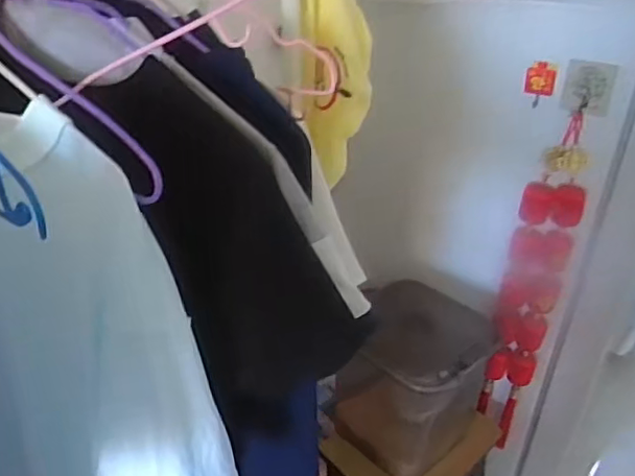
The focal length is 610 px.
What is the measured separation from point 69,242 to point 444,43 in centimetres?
79.1

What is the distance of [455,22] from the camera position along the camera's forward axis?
1.02m

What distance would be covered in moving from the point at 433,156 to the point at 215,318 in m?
0.72

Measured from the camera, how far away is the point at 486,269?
1176mm

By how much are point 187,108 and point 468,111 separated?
2.267ft

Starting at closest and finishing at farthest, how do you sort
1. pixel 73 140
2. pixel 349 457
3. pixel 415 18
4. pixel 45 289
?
1. pixel 73 140
2. pixel 45 289
3. pixel 415 18
4. pixel 349 457

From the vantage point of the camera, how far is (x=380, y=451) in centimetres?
119.8

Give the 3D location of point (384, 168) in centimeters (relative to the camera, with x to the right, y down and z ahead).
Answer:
(13.8, -14.3, 126.3)

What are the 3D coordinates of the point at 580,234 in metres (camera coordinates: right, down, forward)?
(0.448, -0.006, 1.058)

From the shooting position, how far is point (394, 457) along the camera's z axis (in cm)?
118.4

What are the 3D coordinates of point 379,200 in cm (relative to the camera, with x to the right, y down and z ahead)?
(13.1, -7.8, 129.9)

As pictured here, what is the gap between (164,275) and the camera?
0.47m

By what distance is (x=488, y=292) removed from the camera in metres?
1.19

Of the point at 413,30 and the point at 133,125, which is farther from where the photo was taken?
the point at 413,30

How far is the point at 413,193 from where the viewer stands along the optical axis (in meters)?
1.24

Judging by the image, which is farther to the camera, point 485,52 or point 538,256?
point 538,256

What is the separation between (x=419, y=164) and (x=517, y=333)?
1.296 feet

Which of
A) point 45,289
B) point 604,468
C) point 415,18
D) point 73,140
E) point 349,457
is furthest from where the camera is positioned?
point 604,468

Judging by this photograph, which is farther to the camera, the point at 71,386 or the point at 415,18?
the point at 415,18

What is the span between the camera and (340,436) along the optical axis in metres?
1.25

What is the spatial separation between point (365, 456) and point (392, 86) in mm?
714

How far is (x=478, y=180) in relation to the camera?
3.664 ft

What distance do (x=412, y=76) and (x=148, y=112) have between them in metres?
0.71
